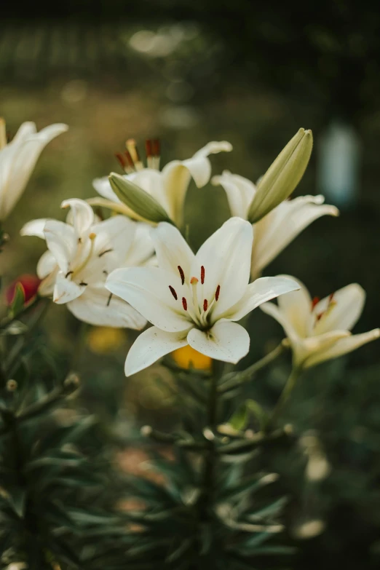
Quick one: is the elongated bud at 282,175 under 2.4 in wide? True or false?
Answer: true
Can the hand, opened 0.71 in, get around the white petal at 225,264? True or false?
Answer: false
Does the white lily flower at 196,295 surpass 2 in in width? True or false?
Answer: true
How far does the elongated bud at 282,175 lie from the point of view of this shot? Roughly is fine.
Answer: It's roughly 28 in from the lens.
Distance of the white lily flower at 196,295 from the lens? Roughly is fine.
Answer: 28 in, roughly.
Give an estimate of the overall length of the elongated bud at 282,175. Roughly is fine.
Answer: Best guess, 3 in.
